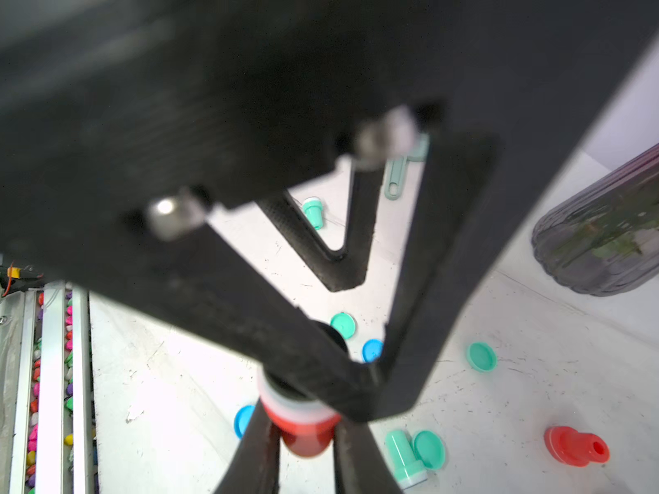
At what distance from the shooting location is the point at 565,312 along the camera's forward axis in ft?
1.09

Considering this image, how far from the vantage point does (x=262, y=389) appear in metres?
0.07

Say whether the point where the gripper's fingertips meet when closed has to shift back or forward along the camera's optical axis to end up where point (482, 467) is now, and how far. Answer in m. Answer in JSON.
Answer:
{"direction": "forward", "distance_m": 0.159}

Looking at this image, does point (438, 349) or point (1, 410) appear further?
point (1, 410)

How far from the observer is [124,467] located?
225 mm

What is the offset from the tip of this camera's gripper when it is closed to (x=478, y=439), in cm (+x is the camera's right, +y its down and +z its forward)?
(14.0, 11.1, 16.8)

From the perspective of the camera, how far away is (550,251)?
1.119 feet

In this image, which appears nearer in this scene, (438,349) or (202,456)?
(438,349)

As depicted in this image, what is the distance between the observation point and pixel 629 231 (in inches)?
10.95

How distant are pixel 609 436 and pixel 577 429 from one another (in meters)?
0.03

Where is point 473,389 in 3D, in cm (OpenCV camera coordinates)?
(13.7, 12.7, 28.4)

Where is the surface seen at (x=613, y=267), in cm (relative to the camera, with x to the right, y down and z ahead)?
(27.3, 1.8, 29.7)

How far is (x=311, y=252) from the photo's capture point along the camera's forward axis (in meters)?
0.10

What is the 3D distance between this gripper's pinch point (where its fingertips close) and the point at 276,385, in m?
0.03

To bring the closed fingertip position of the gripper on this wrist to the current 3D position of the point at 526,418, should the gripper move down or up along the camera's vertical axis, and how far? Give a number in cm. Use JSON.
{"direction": "down", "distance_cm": 9.8}

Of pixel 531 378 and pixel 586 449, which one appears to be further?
pixel 531 378

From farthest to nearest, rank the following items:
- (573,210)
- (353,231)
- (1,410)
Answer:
(573,210) > (1,410) > (353,231)

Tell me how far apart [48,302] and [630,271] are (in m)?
0.61

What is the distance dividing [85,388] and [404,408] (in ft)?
1.09

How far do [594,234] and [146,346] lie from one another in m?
0.47

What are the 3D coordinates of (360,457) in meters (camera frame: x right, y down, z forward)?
(0.007, 0.045, 0.066)

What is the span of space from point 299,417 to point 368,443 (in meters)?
0.02

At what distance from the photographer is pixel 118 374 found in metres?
0.26

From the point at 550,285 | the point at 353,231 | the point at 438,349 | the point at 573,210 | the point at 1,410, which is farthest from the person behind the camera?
the point at 550,285

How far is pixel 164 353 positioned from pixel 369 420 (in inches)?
11.00

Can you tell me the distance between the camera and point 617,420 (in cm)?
28.4

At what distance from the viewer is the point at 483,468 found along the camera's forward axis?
254mm
